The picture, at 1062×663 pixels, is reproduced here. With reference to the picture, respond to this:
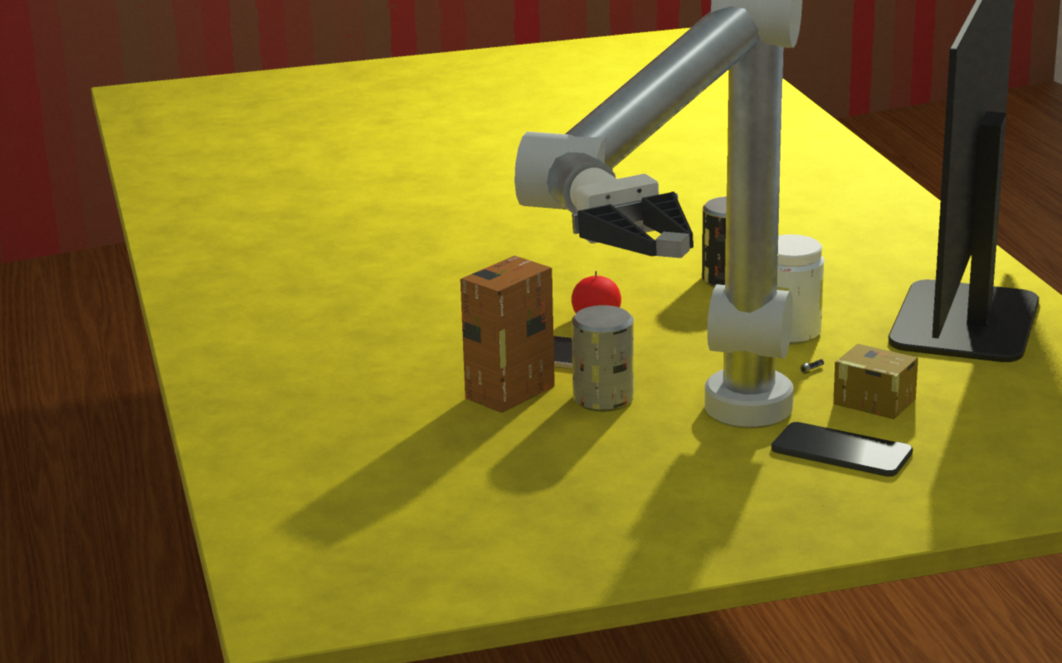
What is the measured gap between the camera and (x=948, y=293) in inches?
95.82

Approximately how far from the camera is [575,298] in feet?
8.792

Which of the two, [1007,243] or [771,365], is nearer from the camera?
[771,365]

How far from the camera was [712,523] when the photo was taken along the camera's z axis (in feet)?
7.267

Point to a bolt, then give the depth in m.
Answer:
[811, 365], 2.547 m

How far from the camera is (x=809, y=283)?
2591 millimetres

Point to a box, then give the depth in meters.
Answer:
(875, 380), 2.422 meters

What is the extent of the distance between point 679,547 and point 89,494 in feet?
7.547

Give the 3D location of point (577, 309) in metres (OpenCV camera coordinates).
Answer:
(0.061, -0.029, 2.680)

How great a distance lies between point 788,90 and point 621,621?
1.699m

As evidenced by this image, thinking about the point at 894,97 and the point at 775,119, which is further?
the point at 894,97

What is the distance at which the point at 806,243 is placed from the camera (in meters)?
2.613

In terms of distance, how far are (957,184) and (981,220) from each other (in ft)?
0.664

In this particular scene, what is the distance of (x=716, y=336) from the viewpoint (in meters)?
2.391

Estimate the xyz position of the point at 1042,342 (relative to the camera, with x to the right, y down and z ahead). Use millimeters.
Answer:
(650, 14, 2613)

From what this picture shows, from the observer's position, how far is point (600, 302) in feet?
8.743

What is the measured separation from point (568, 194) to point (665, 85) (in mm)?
176

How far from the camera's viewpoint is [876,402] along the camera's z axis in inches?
95.77

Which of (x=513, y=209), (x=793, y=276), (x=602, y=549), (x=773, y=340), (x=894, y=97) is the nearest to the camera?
(x=602, y=549)
